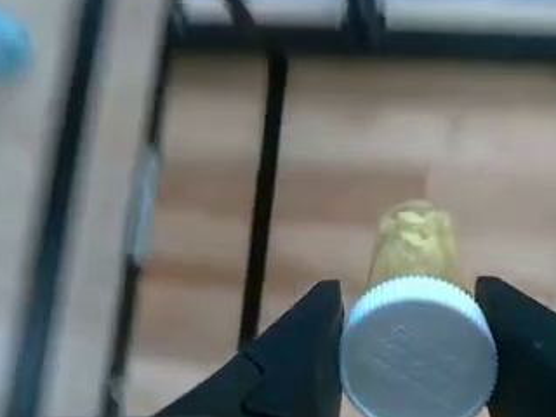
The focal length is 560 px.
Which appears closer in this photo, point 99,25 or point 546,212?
point 99,25

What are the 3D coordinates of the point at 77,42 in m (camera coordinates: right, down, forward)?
(-0.057, -0.048, 0.174)

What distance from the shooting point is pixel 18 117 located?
21.2 cm

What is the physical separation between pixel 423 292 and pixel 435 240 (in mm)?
26

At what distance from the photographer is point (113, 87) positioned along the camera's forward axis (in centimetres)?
20.3

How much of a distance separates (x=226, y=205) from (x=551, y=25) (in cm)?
21.4

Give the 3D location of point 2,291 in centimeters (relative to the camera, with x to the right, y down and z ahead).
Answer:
(-9.0, 2.7, 20.1)

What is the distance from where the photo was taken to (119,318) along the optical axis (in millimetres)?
190

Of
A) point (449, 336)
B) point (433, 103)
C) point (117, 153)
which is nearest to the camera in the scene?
point (449, 336)

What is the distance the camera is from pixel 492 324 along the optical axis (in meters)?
0.09

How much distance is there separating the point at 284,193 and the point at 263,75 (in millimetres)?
75

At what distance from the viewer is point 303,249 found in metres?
0.33

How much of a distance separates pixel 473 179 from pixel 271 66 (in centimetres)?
13.9

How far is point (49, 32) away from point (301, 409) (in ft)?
0.62

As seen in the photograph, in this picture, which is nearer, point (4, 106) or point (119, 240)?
point (119, 240)

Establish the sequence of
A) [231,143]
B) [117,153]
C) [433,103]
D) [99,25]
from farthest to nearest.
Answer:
[231,143], [433,103], [117,153], [99,25]

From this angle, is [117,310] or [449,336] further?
[117,310]

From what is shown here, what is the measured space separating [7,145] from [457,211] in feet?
0.72

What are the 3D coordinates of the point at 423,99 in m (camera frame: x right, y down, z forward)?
(0.086, -0.064, 0.322)

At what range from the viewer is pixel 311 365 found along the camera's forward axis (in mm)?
71

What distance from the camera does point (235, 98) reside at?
0.35 meters

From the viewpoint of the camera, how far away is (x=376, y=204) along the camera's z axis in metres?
0.32

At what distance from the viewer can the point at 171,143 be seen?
1.172 feet
